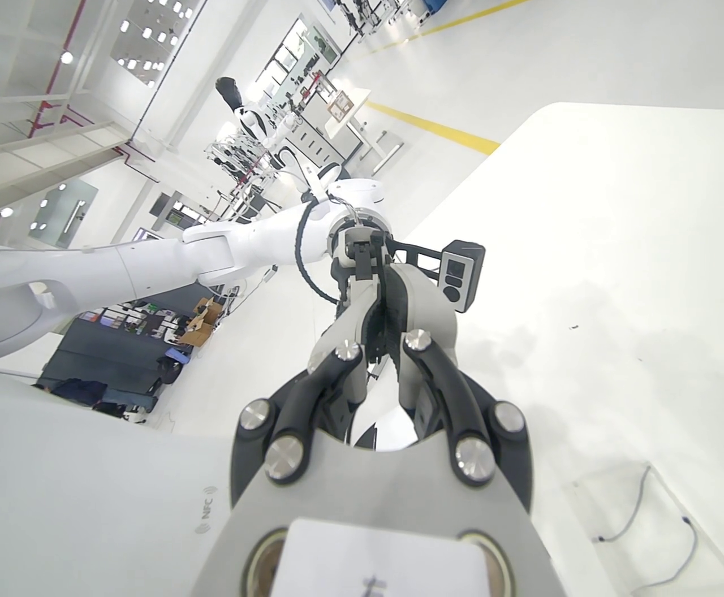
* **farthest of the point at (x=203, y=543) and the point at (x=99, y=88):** point at (x=99, y=88)
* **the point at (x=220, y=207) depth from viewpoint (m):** 5.94
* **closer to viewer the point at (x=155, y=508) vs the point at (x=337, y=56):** point at (x=155, y=508)
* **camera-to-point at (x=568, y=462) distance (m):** 0.32
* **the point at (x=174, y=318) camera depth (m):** 4.21
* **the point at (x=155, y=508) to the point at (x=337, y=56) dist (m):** 7.82
